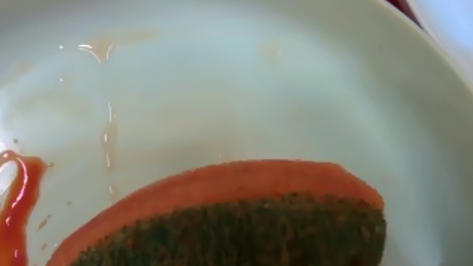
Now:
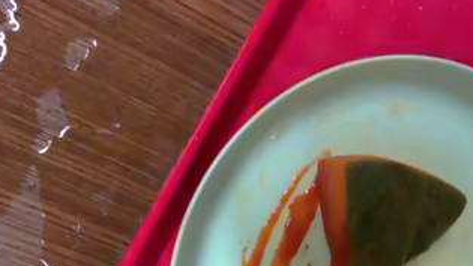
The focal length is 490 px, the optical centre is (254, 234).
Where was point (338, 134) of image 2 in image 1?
[17, 120]
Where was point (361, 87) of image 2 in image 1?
[8, 33]
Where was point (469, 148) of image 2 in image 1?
[256, 69]
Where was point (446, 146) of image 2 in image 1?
[215, 79]
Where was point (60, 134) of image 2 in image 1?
out of view
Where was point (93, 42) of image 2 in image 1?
out of view
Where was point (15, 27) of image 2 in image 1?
out of view
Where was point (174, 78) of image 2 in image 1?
out of view
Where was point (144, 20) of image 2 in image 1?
out of view
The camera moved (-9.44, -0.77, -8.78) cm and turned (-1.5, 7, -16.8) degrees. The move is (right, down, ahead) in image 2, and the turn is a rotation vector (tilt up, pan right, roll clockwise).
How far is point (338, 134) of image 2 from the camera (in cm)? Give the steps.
Same point in image 1: (17, 120)
Lens distortion: small
With the camera's turn undone = (17, 120) rotated by (1.5, -7, 16.8) degrees = (-14, 21)
Shift in x = -14 - 338 = -352 px
Pixels from centre = -14 - 254 = -268 px
Depth = (focal length × move right - pixels from centre × move ahead) / shift = (490 × (-9.44) - (-268) × (-8.78)) / (-352) = (-4625.6 - 2353.04) / (-352) = -6978.64 / (-352) = 19.8 cm
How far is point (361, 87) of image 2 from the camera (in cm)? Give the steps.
Same point in image 1: (8, 33)
Lens distortion: small
With the camera's turn undone = (8, 33) rotated by (1.5, -7, 16.8) degrees = (3, -73)
Shift in x = 3 - 361 = -358 px
Pixels from centre = 3 - 254 = -251 px
Depth = (focal length × move right - pixels from centre × move ahead) / shift = (490 × (-9.44) - (-251) × (-8.78)) / (-358) = (-4625.6 - 2203.78) / (-358) = -6829.38 / (-358) = 19.1 cm
